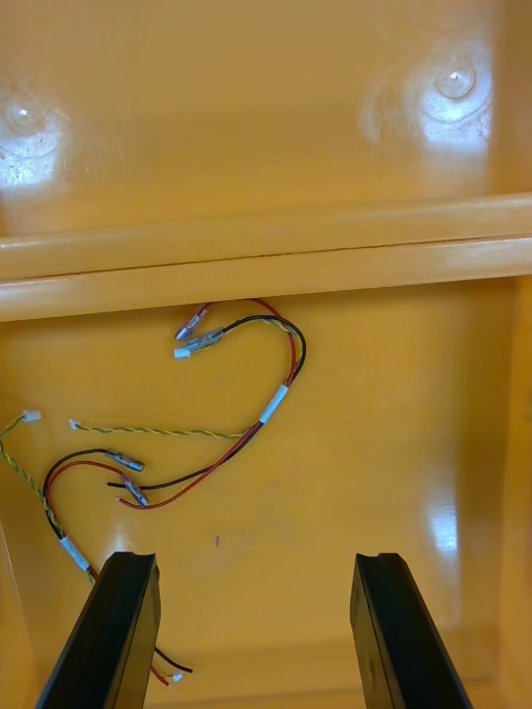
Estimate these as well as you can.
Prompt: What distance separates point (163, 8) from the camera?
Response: 19.7 cm

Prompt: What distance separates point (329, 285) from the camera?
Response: 16.4 cm

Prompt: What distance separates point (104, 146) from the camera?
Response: 21.0 cm

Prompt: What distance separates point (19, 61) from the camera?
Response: 20.1 cm

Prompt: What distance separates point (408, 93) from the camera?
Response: 20.8 cm

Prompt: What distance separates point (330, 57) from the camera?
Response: 20.4 cm

